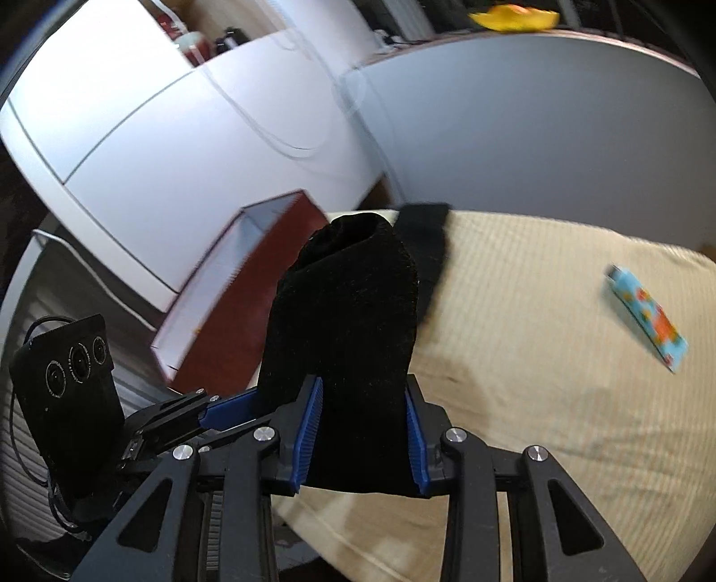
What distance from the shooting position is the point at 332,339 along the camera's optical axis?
127mm

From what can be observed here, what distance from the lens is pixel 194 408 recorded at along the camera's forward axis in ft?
0.464

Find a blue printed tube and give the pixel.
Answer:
(647, 316)

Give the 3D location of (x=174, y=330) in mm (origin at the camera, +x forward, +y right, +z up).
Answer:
(391, -314, -33)

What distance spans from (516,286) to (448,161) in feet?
1.737

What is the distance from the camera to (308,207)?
14.15 inches

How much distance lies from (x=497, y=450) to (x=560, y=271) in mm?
218

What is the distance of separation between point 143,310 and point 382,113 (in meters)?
0.687

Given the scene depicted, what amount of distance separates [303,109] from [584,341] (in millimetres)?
653

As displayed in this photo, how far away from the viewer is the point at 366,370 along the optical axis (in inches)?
4.39

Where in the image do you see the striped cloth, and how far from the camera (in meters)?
(537, 358), 0.185 meters

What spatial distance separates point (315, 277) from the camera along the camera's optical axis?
0.466ft

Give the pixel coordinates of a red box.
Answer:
(251, 287)

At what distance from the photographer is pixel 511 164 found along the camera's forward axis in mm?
512

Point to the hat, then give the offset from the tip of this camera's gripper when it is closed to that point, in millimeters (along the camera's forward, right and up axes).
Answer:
(349, 314), offset (-6, -6, 35)

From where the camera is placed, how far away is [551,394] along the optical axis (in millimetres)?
165

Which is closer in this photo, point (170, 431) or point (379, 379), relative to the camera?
point (379, 379)

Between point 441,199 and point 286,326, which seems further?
point 441,199

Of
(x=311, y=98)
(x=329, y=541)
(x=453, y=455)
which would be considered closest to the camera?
(x=453, y=455)

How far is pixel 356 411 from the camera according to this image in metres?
0.110

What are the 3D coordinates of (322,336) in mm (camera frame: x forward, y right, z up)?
(131, -18, -13)
